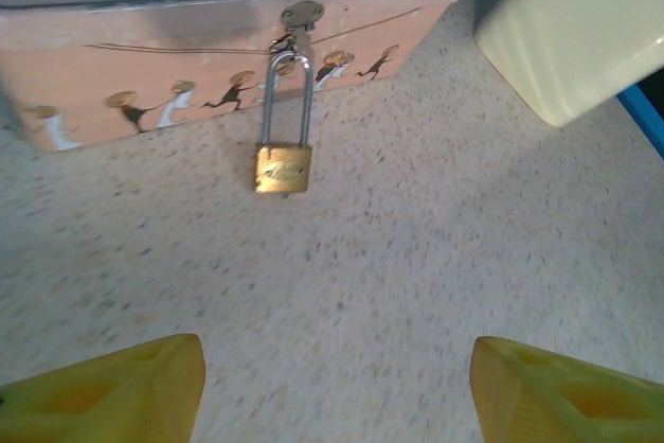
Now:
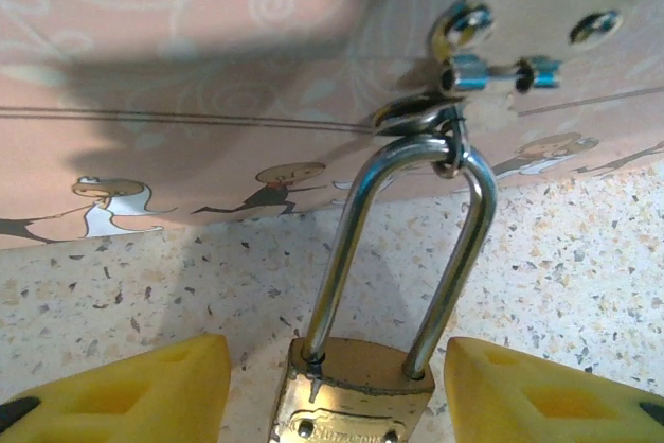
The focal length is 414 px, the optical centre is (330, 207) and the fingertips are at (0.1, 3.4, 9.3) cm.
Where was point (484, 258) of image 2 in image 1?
[328, 119]
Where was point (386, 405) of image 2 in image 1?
[295, 154]
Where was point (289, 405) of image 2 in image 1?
[261, 164]
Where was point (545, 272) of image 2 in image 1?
[357, 122]
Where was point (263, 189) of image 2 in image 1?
[231, 88]
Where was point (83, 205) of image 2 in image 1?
[167, 99]
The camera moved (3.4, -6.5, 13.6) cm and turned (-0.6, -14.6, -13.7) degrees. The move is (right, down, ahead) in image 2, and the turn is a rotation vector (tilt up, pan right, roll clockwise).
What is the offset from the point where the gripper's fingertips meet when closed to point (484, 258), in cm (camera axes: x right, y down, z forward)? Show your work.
Match in image 1: (328, 119)
Lens distortion: small
Without the rotation = (328, 119) rotated by (0.6, 14.6, 13.7) degrees = (458, 126)
Disparity in y = 126 − 258 = -132 px
Pixels from centre = 126 − 207 = -81 px
Depth = (focal length × move down − pixels from centre × move ahead) ÷ disparity = (414 × (-6.5) − (-81) × 13.6) ÷ (-132) = (-2691 − (-1101.6)) ÷ (-132) = -1589.4 ÷ (-132) = 12.0 cm
Right of the camera = (x − centre x) × depth ÷ focal length = (484 − 330) × 12.0 ÷ 414 = 4.5 cm
Down from the camera = (y − centre y) × depth ÷ focal length = (258 − 207) × 12.0 ÷ 414 = 1.5 cm
From the fingertips = (right, down, depth) − fingertips = (4.5, 1.5, 12.0) − (0.1, 3.4, 9.3) = (4.4, -1.9, 2.7) cm
Between the fingers? no
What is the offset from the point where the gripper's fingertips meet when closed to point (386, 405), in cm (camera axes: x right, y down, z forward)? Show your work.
Match in image 1: (295, 154)
Lens distortion: small
Without the rotation = (295, 154) rotated by (0.6, 14.6, 13.7) degrees = (415, 155)
Disparity in y = 155 − 405 = -250 px
Pixels from centre = 155 − 207 = -52 px
Depth = (focal length × move down − pixels from centre × move ahead) ÷ disparity = (414 × (-6.5) − (-52) × 13.6) ÷ (-250) = (-2691 − (-707.2)) ÷ (-250) = -1983.8 ÷ (-250) = 7.9 cm
Right of the camera = (x − centre x) × depth ÷ focal length = (386 − 330) × 7.9 ÷ 414 = 1.1 cm
Down from the camera = (y − centre y) × depth ÷ focal length = (405 − 207) × 7.9 ÷ 414 = 3.8 cm
From the fingertips = (right, down, depth) − fingertips = (1.1, 3.8, 7.9) − (0.1, 3.4, 9.3) = (1.0, 0.4, -1.4) cm
Between the fingers? yes
